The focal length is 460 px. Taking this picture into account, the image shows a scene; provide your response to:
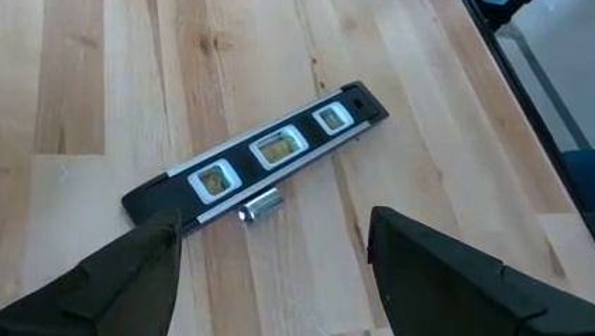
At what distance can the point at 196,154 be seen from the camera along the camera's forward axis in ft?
1.023

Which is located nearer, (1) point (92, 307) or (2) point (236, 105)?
(1) point (92, 307)

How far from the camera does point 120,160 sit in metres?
0.287

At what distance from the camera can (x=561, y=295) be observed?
7.1cm

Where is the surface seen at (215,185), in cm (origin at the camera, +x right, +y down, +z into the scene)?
(-5.4, 1.1, 29.1)

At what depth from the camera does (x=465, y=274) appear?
7.6cm

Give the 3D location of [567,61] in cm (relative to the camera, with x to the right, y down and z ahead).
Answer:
(121.5, -48.7, 221.0)

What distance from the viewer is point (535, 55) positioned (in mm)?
2136

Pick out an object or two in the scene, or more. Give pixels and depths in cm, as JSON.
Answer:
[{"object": "black-and-silver bar", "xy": [265, 153], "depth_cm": 32.0}]

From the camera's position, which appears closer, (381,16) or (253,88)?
(253,88)

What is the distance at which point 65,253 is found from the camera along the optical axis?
0.809ft

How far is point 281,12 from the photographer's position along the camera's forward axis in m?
0.421

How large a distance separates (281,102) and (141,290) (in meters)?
0.303

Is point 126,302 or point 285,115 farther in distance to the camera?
point 285,115

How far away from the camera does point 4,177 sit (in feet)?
0.824

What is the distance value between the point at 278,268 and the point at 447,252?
221mm

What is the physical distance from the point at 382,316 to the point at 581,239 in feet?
0.727

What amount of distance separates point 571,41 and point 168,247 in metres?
2.679
